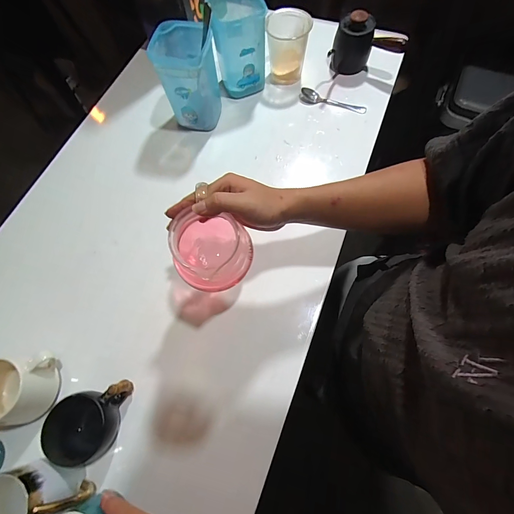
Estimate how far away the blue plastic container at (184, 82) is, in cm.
54.8
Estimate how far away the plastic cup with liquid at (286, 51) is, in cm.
60.3
